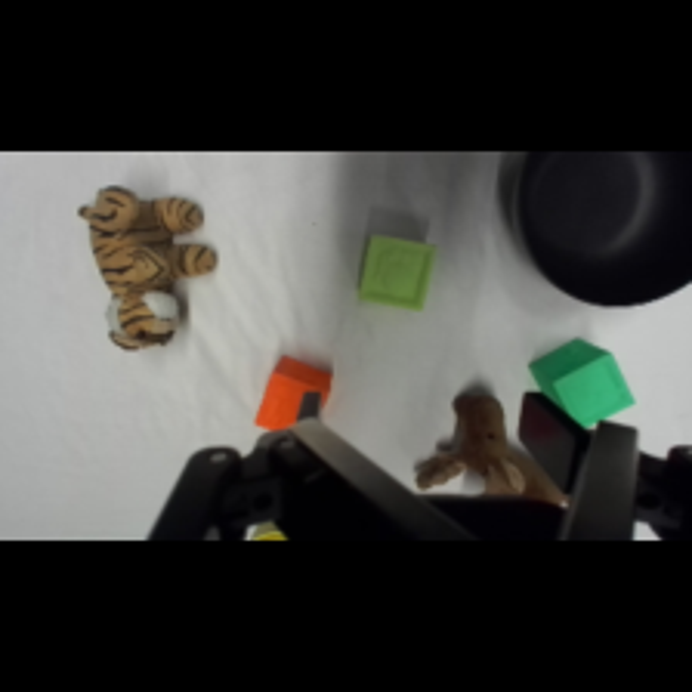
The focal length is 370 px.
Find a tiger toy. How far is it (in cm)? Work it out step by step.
Pixel: (143, 264)
Opposite edges: (137, 195), (172, 333)
Size in pixels = sqrt((172 - 137)^2 + (333 - 195)^2) = 142 px
Real size: about 11.8 cm
Depth = focal length * real size / size in pixels = 370 * 11.8 / 142 = 30.7 cm
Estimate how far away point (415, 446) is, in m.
0.41
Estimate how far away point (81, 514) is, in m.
0.43
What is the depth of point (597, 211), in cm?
33.9
